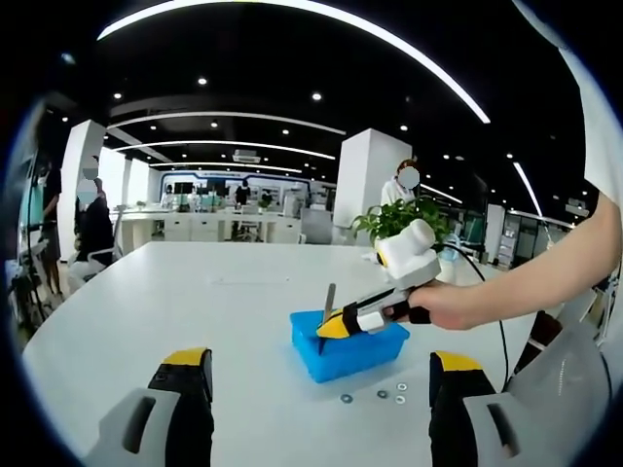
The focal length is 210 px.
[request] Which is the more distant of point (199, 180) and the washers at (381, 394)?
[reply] point (199, 180)
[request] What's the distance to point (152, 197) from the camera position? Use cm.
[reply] ~402.0 centimeters
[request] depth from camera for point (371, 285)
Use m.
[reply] ~0.661 meters
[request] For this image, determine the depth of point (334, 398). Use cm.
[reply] ~22.0 centimeters
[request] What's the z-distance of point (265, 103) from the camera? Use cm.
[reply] ~257.6 centimeters
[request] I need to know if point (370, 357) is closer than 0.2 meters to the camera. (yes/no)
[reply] no
